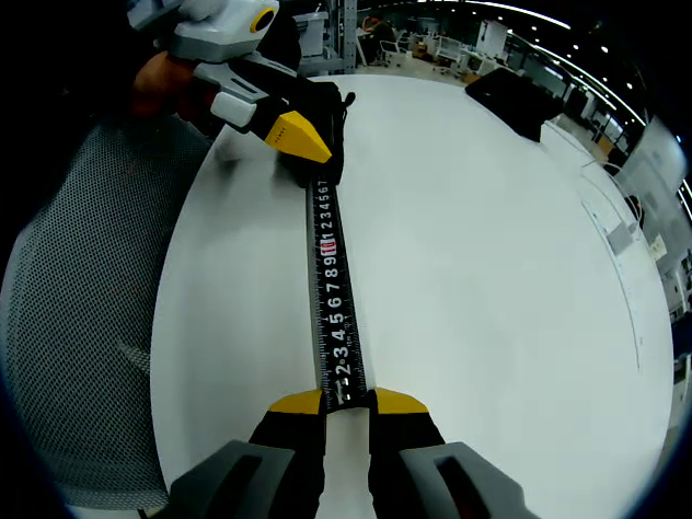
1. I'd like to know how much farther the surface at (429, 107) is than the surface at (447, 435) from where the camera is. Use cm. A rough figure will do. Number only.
22
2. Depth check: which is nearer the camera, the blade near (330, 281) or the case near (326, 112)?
blade
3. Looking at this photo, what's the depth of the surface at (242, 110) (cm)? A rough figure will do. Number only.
13
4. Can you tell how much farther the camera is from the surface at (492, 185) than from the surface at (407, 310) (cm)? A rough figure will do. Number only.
6
